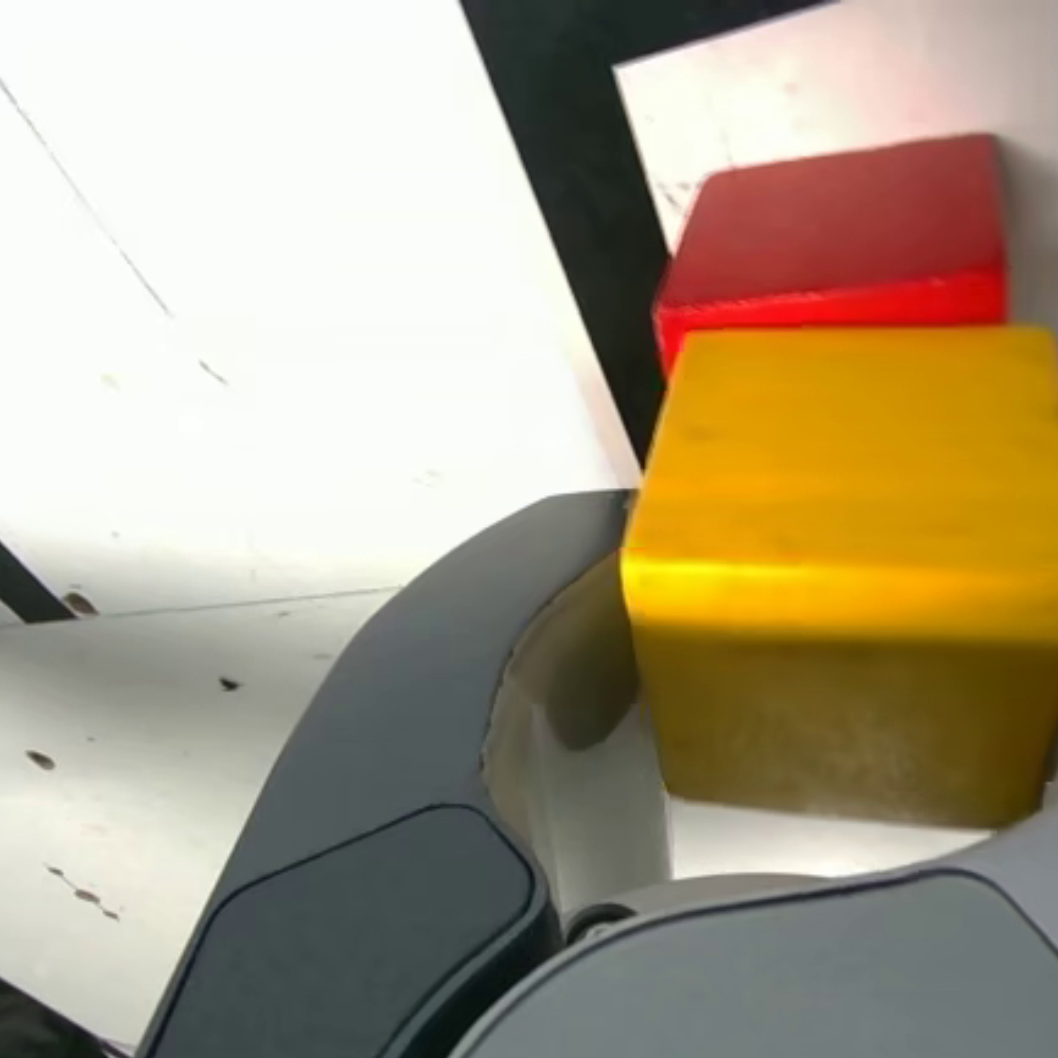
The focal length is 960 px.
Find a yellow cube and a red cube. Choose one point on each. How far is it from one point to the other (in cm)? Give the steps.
Yellow cube: at (858, 560), depth ≈ 8.1 cm
Red cube: at (866, 238), depth ≈ 11.3 cm
Offset across the image ≈ 4.0 cm
Depth offset = 11.3 - 8.1 = 3.2 cm
Distance = √(offset across the image² + depth offset²) = √(4.0² + 3.2²) = 5.1 cm
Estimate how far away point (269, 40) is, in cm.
13.7
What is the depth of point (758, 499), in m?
0.088
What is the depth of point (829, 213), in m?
0.120
